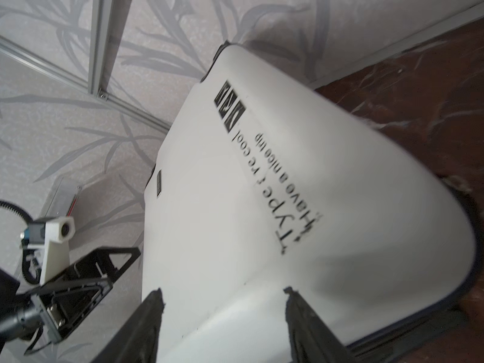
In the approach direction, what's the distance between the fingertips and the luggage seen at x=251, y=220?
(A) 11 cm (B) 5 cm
B
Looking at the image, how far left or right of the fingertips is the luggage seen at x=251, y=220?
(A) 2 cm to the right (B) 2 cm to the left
A
